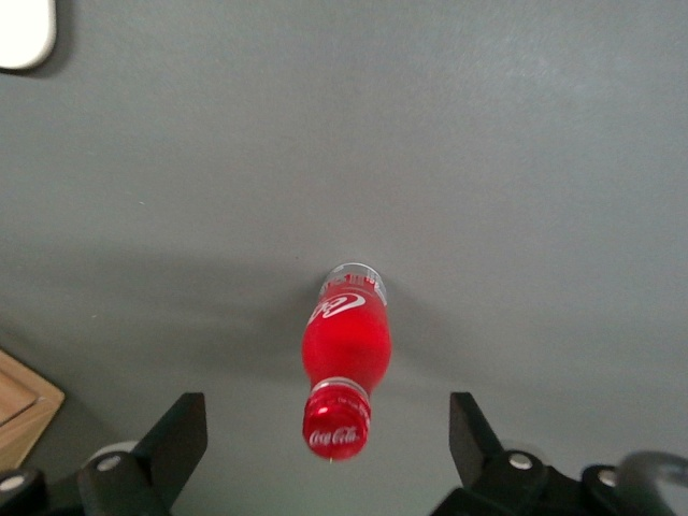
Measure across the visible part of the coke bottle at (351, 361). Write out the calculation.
Actual size: about 4.5 cm
Edges: (303, 361), (388, 361)
Apparent size = 388 - 303 = 85 px
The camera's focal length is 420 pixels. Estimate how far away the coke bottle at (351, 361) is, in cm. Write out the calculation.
Depth = focal length * actual size / apparent size = 420 * 4.5 / 85 = 22.2 cm
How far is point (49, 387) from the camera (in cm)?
36.8
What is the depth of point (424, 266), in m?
0.338
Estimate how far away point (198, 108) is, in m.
0.317
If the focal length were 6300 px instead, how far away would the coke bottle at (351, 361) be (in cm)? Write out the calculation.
Depth = focal length * actual size / apparent size = 6300 * 4.5 / 85 = 333.5 cm
